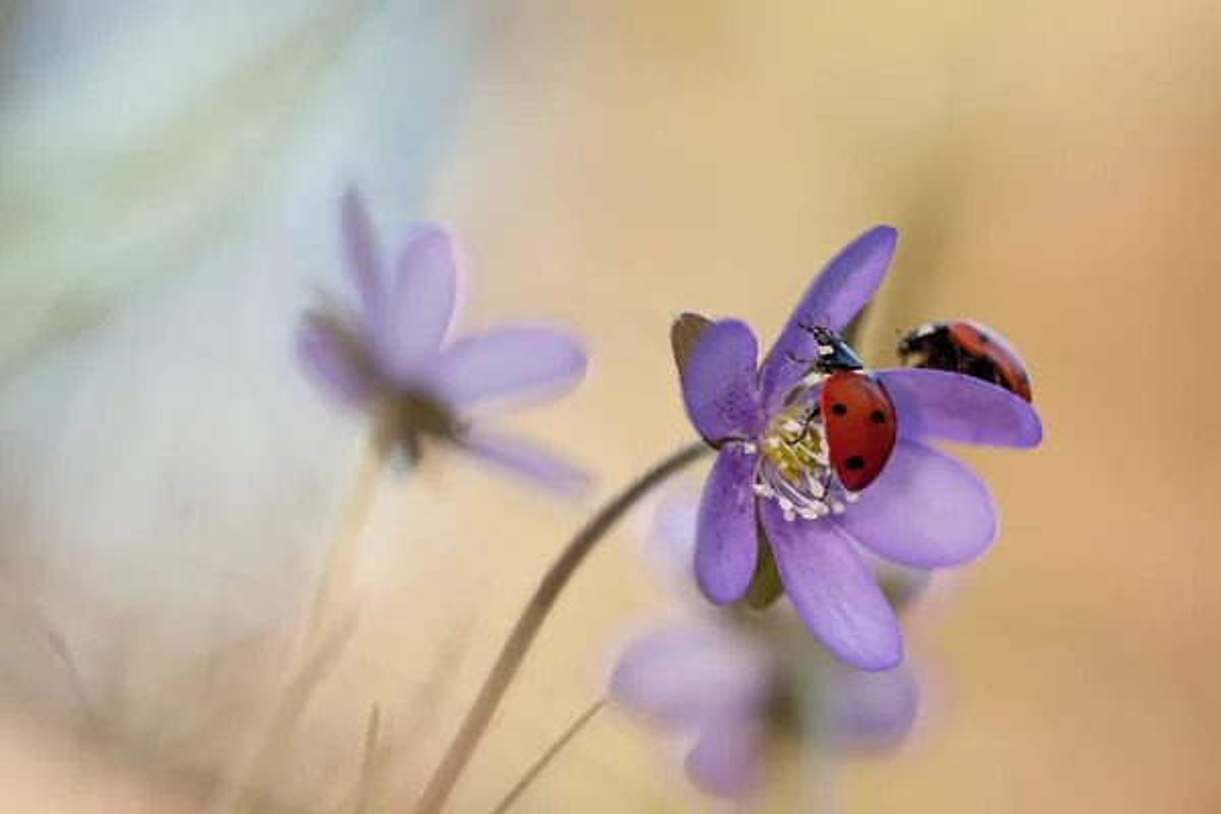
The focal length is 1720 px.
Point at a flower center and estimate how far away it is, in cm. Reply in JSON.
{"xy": [798, 462], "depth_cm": 8.7}
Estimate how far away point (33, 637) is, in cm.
11.4
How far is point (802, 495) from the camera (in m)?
0.09
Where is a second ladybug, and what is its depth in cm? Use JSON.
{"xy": [967, 355], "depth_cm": 9.7}
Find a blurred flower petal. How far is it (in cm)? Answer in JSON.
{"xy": [688, 674], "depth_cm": 10.2}
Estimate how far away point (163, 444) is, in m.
0.13
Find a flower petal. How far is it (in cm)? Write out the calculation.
Position in the image: (827, 308)
Edge pixels: (764, 405), (890, 226)
Size in the image = sqrt((890 - 764)^2 + (405 - 226)^2) = 219 px
Real size ≈ 1.0 cm
Distance = focal length * real size / size in the image = 1720 * 1.0 / 219 = 7.9 cm
